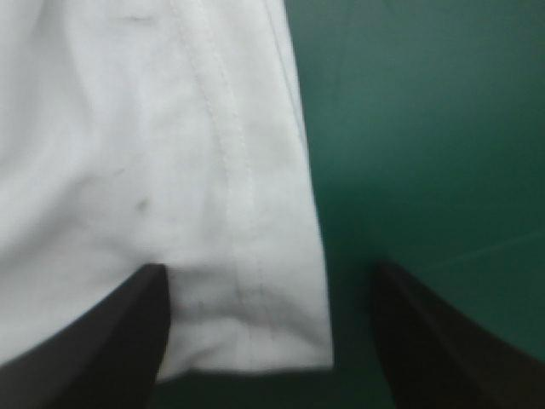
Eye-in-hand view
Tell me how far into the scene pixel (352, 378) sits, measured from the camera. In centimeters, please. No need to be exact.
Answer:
13 cm
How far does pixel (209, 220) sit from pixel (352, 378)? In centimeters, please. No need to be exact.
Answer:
7 cm
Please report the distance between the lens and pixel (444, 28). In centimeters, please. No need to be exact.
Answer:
11 cm
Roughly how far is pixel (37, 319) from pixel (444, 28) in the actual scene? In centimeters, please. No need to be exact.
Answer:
14 cm
